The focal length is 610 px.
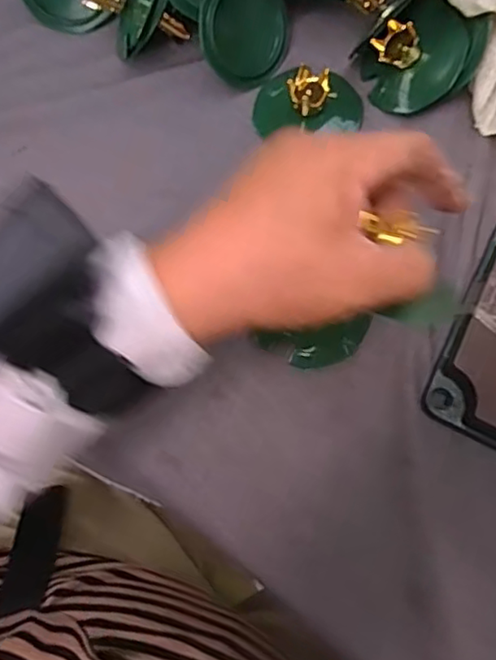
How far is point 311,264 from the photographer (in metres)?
0.228

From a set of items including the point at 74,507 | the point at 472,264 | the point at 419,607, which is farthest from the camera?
the point at 74,507

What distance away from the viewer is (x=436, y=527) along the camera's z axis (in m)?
0.343

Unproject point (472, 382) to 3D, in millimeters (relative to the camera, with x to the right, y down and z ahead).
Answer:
(124, 29, 341)

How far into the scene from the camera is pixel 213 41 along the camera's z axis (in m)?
0.401

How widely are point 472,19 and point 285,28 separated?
129mm

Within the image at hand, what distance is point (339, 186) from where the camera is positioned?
0.743ft

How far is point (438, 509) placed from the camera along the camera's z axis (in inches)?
13.63

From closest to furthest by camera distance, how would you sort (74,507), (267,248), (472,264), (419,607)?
(267,248)
(419,607)
(472,264)
(74,507)

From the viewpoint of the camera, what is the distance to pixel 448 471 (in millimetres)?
353

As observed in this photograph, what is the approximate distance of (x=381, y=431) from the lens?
360 millimetres

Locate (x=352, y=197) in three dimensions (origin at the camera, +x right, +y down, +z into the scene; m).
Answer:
(0.040, -0.050, 0.228)

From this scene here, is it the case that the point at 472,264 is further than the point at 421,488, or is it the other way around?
the point at 472,264

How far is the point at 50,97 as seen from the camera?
17.31 inches

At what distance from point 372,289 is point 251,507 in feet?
0.576

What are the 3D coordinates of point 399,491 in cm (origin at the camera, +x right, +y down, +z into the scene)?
(8.6, 9.1, 35.0)

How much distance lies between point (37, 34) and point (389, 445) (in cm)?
39.6

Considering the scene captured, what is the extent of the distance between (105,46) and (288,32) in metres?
0.138

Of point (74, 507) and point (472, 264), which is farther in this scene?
point (74, 507)

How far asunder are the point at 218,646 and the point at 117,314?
0.243m

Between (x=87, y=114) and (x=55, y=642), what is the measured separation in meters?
0.339

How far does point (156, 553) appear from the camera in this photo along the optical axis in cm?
47.3
